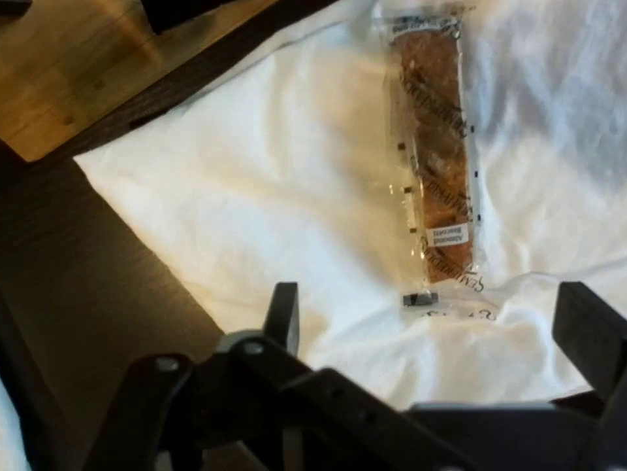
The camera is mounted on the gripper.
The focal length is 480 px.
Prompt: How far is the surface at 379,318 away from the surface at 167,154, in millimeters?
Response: Close to 142 millimeters.

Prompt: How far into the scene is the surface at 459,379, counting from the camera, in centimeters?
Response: The depth is 26.0 centimeters.

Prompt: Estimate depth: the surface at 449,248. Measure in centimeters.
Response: 25.3 centimeters or so.

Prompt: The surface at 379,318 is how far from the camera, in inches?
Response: That's 10.4 inches.

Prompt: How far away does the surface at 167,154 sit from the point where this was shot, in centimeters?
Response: Around 24.5 centimeters.

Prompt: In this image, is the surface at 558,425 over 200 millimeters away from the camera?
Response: no

